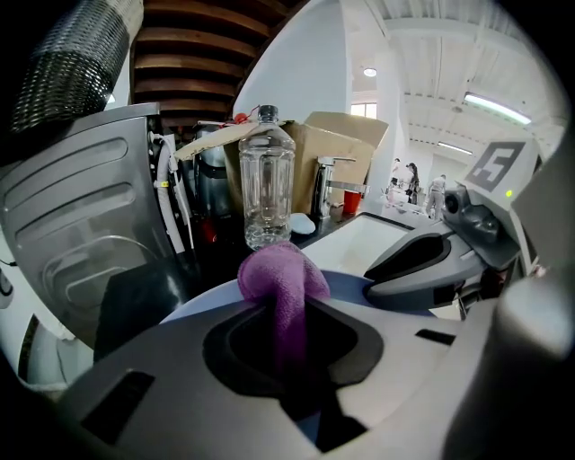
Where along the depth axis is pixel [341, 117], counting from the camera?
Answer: 27.2 inches
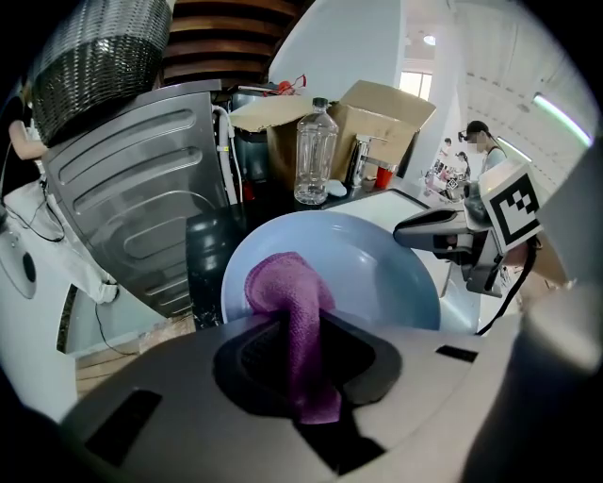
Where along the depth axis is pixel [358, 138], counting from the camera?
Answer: 14.0 inches
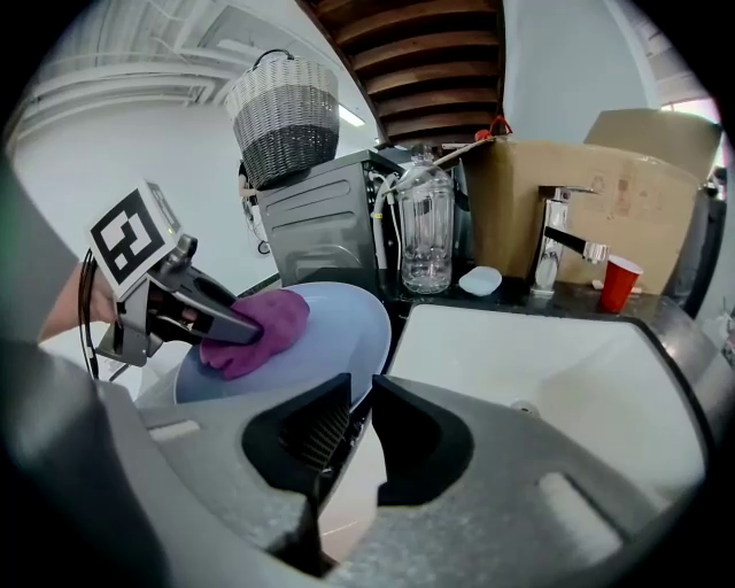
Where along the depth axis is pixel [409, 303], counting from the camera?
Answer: 10.4 inches
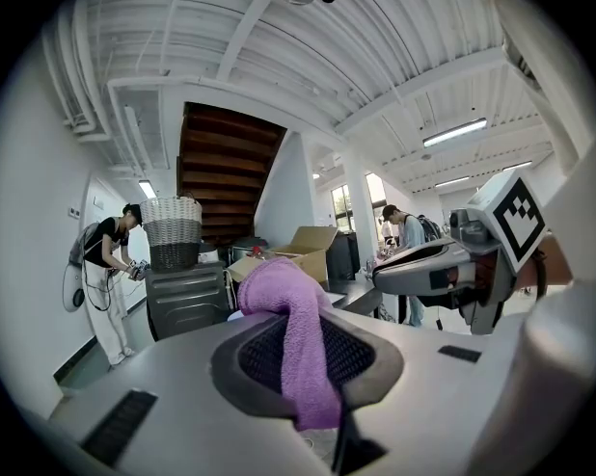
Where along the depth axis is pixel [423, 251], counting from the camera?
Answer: 6.0 inches
